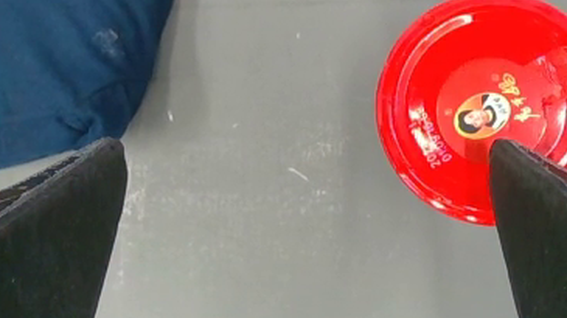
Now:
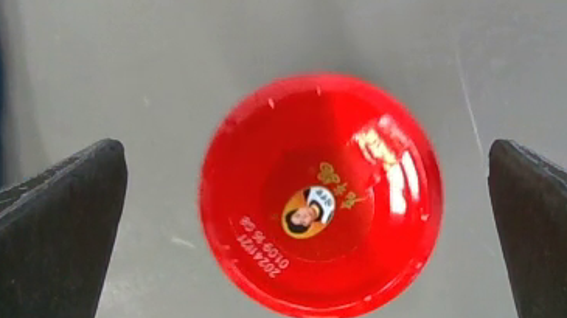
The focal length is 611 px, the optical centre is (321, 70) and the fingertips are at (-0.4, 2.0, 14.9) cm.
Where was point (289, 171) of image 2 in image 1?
[472, 76]
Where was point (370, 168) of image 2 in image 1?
[551, 88]
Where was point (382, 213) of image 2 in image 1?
[553, 132]
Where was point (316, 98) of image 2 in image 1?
[511, 15]
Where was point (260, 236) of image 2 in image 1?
[430, 127]
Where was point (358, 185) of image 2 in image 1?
[535, 101]
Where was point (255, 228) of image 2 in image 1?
[427, 119]
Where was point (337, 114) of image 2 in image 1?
[530, 33]
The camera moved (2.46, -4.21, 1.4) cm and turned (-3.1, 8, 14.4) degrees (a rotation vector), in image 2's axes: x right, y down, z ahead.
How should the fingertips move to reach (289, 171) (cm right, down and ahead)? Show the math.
Match in image 1: (472, 76)
Lens distortion: small
Without the rotation = (472, 76) rotated by (3.1, -8, -14.4) degrees = (378, 17)
Shift in y = 17 - 171 = -154 px
Pixels from centre = 17 - 70 = -53 px
Depth = (focal length · move down - pixels from centre · move ahead) / shift = (611 · (-4.21) - (-53) · 1.4) / (-154) = (-2572.31 - (-74.2)) / (-154) = -2498.11 / (-154) = 16.2 cm
Right of the camera = (x - centre x) · depth / focal length = (289 - 321) · 16.2 / 611 = -0.8 cm
Down from the camera = (y - centre y) · depth / focal length = (171 - 70) · 16.2 / 611 = 2.7 cm
Offset = (right, down, depth) - fingertips = (-0.8, 2.7, 16.2) - (-0.4, 2.0, 14.9) = (-0.4, 0.7, 1.3) cm
Between the fingers? maybe
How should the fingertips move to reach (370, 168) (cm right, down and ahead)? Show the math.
Match in image 1: (551, 88)
Lens distortion: small
Without the rotation = (551, 88) rotated by (3.1, -8, -14.4) degrees = (452, 10)
Shift in y = 10 - 168 = -158 px
Pixels from centre = 10 - 70 = -60 px
Depth = (focal length · move down - pixels from centre · move ahead) / shift = (611 · (-4.21) - (-60) · 1.4) / (-158) = (-2572.31 - (-84)) / (-158) = -2488.31 / (-158) = 15.7 cm
Right of the camera = (x - centre x) · depth / focal length = (370 - 321) · 15.7 / 611 = 1.3 cm
Down from the camera = (y - centre y) · depth / focal length = (168 - 70) · 15.7 / 611 = 2.5 cm
Offset = (right, down, depth) - fingertips = (1.3, 2.5, 15.7) - (-0.4, 2.0, 14.9) = (1.7, 0.5, 0.8) cm
Between the fingers? maybe
